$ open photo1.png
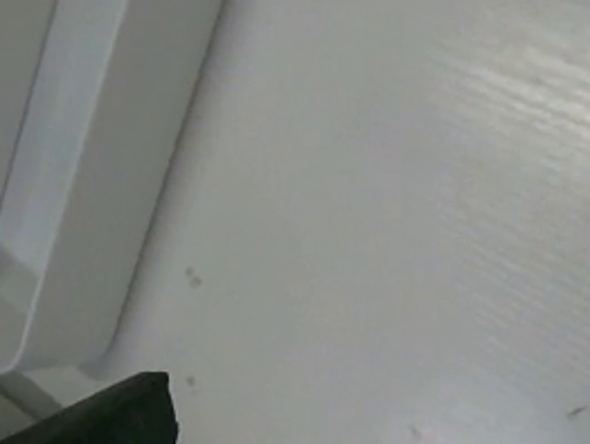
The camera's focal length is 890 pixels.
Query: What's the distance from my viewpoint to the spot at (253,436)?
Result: 0.333m
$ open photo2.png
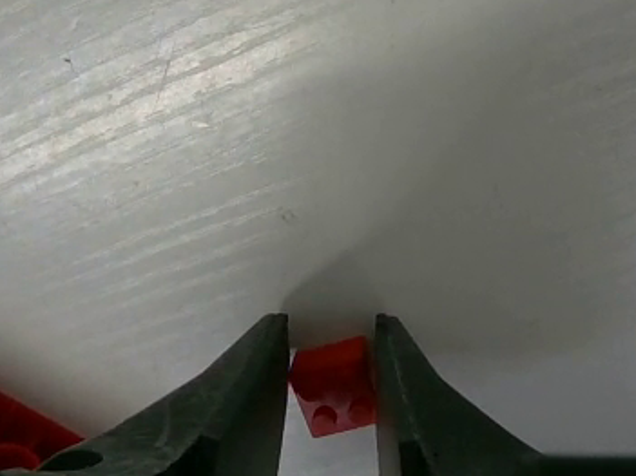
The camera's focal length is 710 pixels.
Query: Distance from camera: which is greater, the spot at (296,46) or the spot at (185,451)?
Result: the spot at (296,46)
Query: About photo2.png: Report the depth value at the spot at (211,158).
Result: 0.141m
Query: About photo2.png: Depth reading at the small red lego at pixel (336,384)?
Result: 0.144m
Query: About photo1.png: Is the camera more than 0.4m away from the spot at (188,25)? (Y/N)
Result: N
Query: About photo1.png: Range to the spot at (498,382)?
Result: 0.269m
